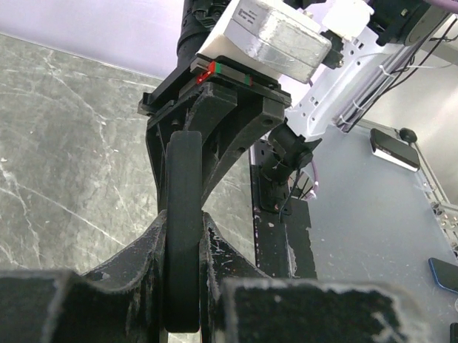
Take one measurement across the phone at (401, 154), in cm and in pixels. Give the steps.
Actual size ≈ 15.6 cm
Edges: (370, 139), (420, 164)
Size in the image = √((420 - 370)² + (164 - 139)²) = 56 px
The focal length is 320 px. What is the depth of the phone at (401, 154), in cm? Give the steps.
Depth = focal length × actual size / size in the image = 320 × 15.6 / 56 = 89.1 cm
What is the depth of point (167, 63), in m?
0.82
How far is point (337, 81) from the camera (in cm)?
51.2
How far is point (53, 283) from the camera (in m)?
0.03
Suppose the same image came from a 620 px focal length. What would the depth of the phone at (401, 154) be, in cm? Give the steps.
Depth = focal length × actual size / size in the image = 620 × 15.6 / 56 = 172.7 cm
